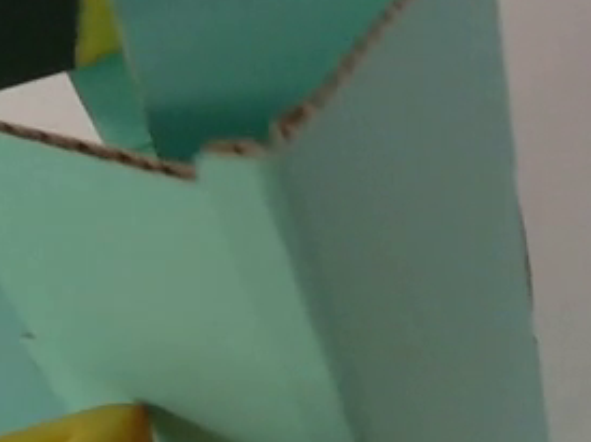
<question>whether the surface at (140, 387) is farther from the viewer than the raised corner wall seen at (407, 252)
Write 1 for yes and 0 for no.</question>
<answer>1</answer>
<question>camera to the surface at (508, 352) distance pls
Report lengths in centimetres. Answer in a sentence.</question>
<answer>The camera sees the surface at (508, 352) at a depth of 10 centimetres.</answer>
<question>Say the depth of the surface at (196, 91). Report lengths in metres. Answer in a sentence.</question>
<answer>Relative to the camera, the surface at (196, 91) sits at a depth of 0.08 metres.</answer>
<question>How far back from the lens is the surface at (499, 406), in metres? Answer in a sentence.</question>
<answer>The estimated depth of the surface at (499, 406) from the camera is 0.10 metres.</answer>
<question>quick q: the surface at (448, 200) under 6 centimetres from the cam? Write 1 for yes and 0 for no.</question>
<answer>0</answer>
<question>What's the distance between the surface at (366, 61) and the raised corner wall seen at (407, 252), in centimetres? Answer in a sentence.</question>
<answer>The Euclidean distance from the surface at (366, 61) to the raised corner wall seen at (407, 252) measures 2 centimetres.</answer>
